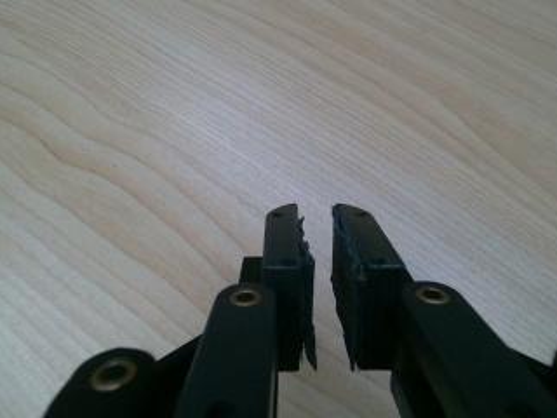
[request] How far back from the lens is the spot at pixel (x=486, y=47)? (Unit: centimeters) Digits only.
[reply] 18.7
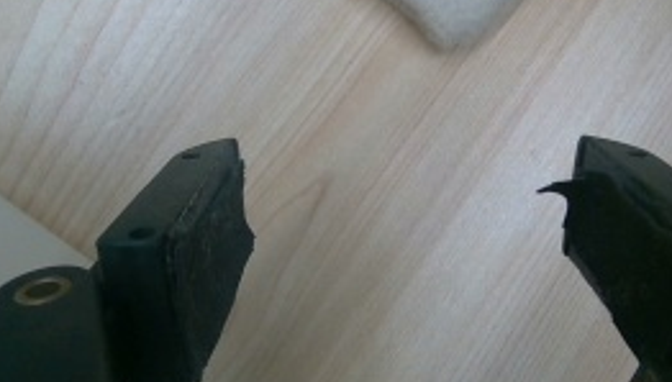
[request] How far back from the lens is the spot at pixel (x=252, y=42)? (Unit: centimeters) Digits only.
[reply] 18.2
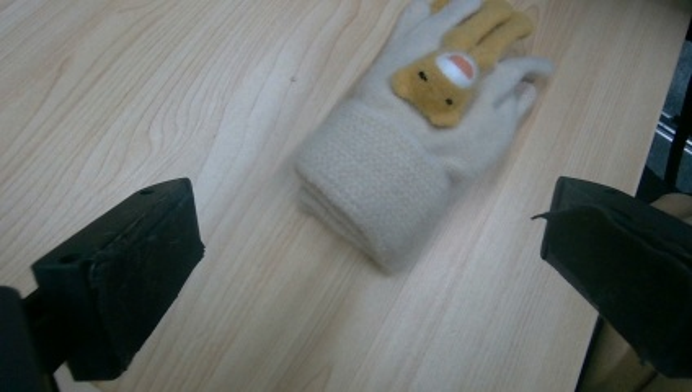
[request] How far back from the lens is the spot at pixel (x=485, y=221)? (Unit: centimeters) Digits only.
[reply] 21.5
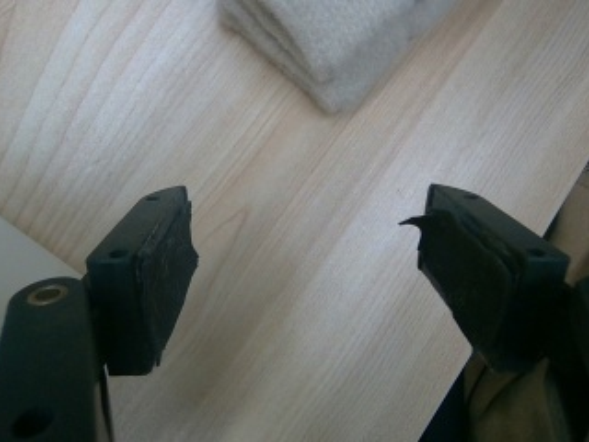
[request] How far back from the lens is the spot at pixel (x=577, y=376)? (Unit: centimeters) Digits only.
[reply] 6.7
